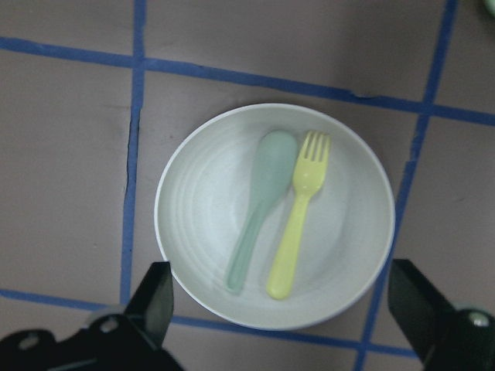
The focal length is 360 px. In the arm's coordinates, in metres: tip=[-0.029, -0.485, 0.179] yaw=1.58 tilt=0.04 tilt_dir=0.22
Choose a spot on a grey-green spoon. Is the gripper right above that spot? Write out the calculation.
Grey-green spoon: at (274, 162)
Spot straight below the gripper: (269, 181)
Gap right in the picture: about 0.004 m
Gap up in the picture: about 0.017 m
Picture right, in the arm's axes = (cos(yaw), sin(yaw)) = (cos(1.58), sin(1.58)) = (-0.009, 1.000)
Picture up, in the arm's axes = (-sin(yaw), cos(yaw)) = (-1.000, -0.009)
Move = gap right * picture right + gap up * picture up = 0.004 * (-0.009, 1.000) + 0.017 * (-1.000, -0.009) = (-0.017, 0.004) m
New position = tip + move = (-0.029, -0.485) + (-0.017, 0.004) = (-0.046, -0.481) m
Length of the move = sqrt((-0.017)^2 + 0.004^2) = 0.017 m
Lined up (within 0.02 m)? 0.017 < 0.02, so yes
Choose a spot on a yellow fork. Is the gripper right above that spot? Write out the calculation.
Yellow fork: at (310, 170)
Spot straight below the gripper: (269, 181)
Gap right in the picture: about 0.034 m
Gap up in the picture: about 0.013 m
Picture right, in the arm's axes = (cos(yaw), sin(yaw)) = (cos(1.58), sin(1.58)) = (-0.009, 1.000)
Picture up, in the arm's axes = (-sin(yaw), cos(yaw)) = (-1.000, -0.009)
Move = gap right * picture right + gap up * picture up = 0.034 * (-0.009, 1.000) + 0.013 * (-1.000, -0.009) = (-0.013, 0.034) m
New position = tip + move = (-0.029, -0.485) + (-0.013, 0.034) = (-0.042, -0.451) m
Length of the move = sqrt((-0.013)^2 + 0.034^2) = 0.036 m
Lined up (within 0.02 m)? 0.036 >= 0.02, so no
